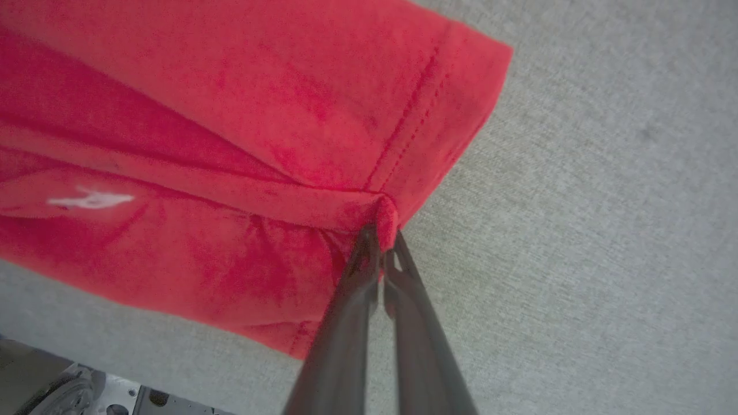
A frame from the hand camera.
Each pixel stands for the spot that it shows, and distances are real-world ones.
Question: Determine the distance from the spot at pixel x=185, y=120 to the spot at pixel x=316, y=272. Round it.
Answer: distance from the spot at pixel x=185, y=120 to the spot at pixel x=316, y=272 is roughly 6 cm

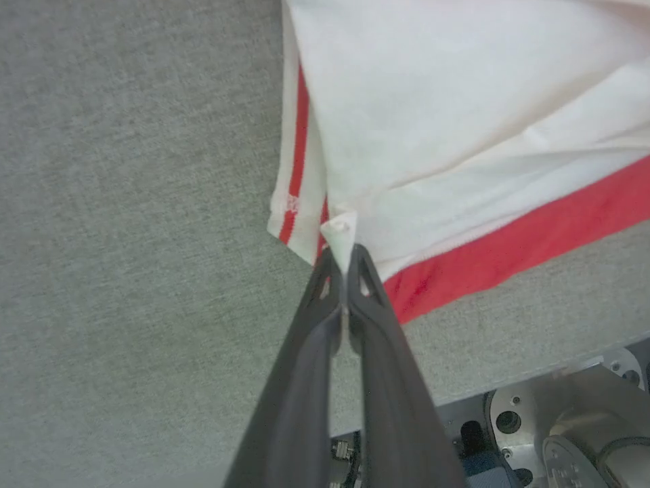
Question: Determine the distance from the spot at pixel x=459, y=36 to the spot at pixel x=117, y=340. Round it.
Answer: distance from the spot at pixel x=459, y=36 to the spot at pixel x=117, y=340 is roughly 15 cm

